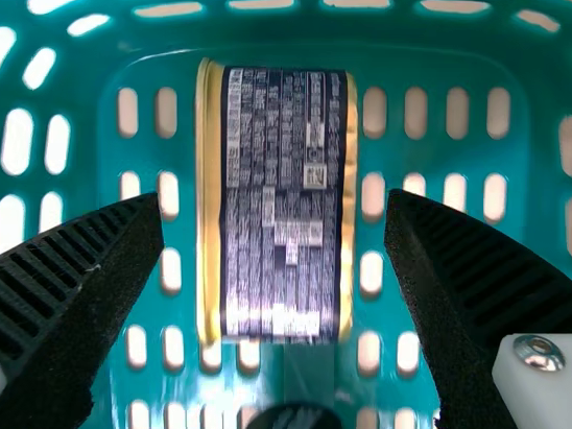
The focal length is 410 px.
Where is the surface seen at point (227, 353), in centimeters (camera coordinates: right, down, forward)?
(-2.8, 6.6, 19.7)

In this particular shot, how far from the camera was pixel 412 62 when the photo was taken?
172mm

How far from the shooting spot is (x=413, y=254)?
107 millimetres

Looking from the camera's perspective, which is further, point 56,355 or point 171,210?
point 171,210

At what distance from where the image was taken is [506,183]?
6.99 inches

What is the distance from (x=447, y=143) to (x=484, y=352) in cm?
12.4

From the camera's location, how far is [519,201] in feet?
0.585

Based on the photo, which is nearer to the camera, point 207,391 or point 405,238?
point 405,238

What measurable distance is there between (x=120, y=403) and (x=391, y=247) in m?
0.162

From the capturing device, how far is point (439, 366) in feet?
0.298

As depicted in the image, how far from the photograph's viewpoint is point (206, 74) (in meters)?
0.130

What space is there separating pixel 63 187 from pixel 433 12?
164mm

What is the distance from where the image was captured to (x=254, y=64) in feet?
0.584

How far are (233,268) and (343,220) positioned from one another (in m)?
0.038

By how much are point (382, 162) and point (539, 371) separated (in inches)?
4.95

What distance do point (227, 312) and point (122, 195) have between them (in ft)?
0.291

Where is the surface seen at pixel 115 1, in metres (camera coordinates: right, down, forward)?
(-0.060, -0.075, 0.142)

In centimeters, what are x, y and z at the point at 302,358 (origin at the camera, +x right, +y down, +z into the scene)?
(0.8, 6.8, 19.4)

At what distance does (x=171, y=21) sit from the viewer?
159mm

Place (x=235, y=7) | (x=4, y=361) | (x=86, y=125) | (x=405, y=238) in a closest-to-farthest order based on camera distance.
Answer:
1. (x=4, y=361)
2. (x=405, y=238)
3. (x=235, y=7)
4. (x=86, y=125)

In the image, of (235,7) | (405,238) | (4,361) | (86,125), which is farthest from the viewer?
(86,125)

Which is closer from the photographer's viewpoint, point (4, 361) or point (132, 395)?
point (4, 361)

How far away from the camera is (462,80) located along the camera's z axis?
0.172 m
